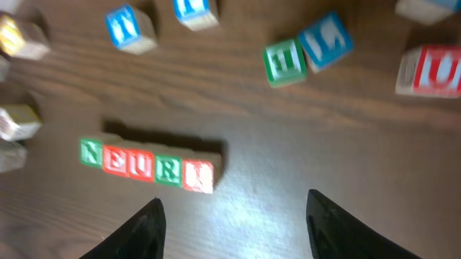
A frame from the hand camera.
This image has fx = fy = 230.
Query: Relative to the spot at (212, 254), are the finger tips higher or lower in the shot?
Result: Higher
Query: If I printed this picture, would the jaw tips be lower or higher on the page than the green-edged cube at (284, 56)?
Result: Lower
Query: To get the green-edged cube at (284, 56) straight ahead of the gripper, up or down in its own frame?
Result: Up
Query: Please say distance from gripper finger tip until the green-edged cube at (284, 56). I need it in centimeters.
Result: Roughly 13.6cm
